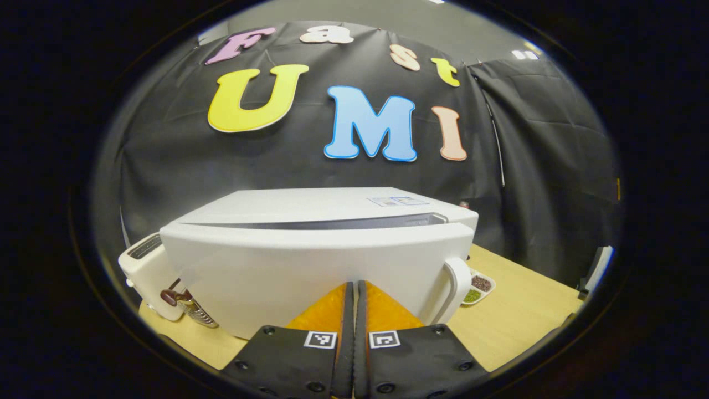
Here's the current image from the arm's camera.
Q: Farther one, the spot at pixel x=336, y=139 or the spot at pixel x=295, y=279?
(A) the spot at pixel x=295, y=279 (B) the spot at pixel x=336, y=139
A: (B)
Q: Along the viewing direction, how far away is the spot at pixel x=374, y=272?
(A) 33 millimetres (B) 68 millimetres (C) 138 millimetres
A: (C)
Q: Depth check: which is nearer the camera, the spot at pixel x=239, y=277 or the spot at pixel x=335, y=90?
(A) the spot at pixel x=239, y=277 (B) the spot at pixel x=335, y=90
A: (A)
